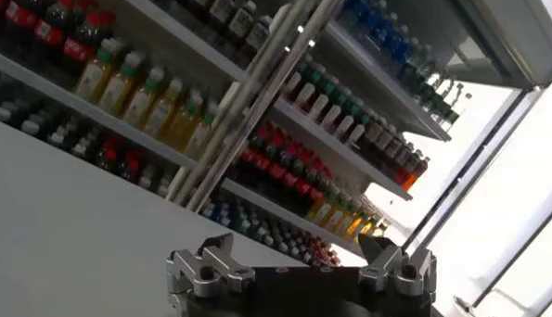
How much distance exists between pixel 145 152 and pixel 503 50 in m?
1.59

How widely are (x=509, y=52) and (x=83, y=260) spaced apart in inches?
66.24

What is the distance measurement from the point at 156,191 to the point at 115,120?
27.7 cm

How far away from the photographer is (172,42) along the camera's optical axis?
4.036 feet

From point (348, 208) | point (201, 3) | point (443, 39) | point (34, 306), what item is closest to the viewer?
point (34, 306)

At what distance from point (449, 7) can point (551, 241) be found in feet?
9.23

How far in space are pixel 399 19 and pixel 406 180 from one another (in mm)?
802

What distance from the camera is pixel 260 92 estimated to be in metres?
0.98

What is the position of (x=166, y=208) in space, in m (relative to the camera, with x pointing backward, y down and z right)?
(-0.520, 0.085, -0.186)

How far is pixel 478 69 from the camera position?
1608 millimetres

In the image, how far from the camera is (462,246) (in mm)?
2649

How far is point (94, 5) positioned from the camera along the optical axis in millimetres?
1053

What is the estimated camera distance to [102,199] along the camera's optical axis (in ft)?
1.41

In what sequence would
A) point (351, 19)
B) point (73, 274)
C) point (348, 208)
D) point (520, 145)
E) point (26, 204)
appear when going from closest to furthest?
1. point (73, 274)
2. point (26, 204)
3. point (351, 19)
4. point (348, 208)
5. point (520, 145)

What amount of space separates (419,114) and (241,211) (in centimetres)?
90.7

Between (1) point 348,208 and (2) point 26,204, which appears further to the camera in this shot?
(1) point 348,208

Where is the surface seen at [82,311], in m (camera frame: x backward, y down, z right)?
(-0.269, 0.137, -0.173)

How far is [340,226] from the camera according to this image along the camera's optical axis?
1.38 m

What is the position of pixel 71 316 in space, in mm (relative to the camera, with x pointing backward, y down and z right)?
(-260, 136, -176)

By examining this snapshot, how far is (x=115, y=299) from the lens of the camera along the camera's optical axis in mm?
301

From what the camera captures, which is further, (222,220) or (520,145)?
(520,145)

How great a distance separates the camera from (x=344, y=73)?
1.47 m

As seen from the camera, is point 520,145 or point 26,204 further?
point 520,145
